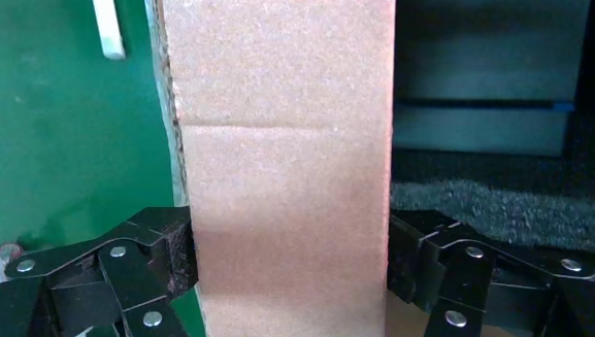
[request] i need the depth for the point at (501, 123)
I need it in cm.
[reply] 39.9
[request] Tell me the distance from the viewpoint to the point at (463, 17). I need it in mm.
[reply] 398
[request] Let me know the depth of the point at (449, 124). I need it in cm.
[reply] 41.3
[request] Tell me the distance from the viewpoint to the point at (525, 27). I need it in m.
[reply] 0.386
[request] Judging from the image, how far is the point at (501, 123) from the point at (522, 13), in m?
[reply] 0.089
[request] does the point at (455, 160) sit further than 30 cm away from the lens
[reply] yes
